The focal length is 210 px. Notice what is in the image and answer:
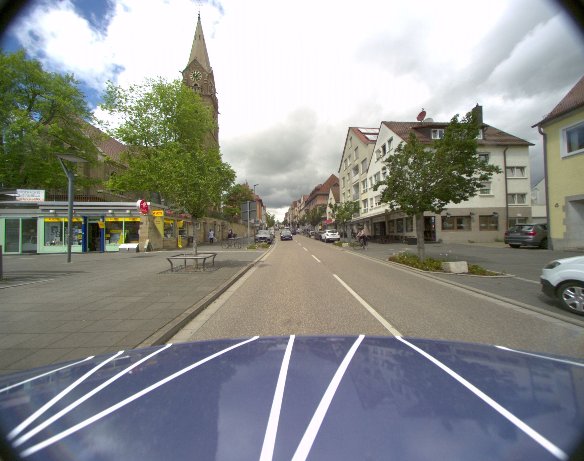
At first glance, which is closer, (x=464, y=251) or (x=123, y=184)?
(x=464, y=251)

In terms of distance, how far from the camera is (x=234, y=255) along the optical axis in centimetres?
1348

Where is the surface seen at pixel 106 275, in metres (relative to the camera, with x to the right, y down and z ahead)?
(-6.68, 1.53, 7.34)

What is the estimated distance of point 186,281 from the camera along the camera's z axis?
674cm

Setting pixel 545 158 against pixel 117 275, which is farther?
pixel 545 158

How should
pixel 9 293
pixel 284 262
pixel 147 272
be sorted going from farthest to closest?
pixel 284 262, pixel 147 272, pixel 9 293

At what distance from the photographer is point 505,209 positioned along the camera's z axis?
1824cm

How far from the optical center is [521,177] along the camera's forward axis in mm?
18904

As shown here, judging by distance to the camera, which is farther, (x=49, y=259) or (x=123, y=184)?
(x=123, y=184)

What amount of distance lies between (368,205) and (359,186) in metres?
6.58

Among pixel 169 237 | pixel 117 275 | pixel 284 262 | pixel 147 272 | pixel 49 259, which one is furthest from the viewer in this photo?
pixel 169 237

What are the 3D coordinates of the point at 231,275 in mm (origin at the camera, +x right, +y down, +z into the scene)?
(-2212, 1548, 7411)

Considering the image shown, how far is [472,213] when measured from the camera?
58.9 feet

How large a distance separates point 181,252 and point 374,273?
1408 cm

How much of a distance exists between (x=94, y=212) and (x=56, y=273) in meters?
9.16

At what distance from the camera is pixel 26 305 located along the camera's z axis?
4361 mm

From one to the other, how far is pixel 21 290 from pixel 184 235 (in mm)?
15707

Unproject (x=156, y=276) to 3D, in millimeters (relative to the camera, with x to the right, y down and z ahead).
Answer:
(-4987, 1581, 7505)

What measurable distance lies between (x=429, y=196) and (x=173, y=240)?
18784mm

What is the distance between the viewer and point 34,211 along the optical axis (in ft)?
46.6

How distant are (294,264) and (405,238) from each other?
46.5 ft

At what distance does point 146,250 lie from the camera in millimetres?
14619

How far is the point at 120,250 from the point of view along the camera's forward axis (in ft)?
47.6
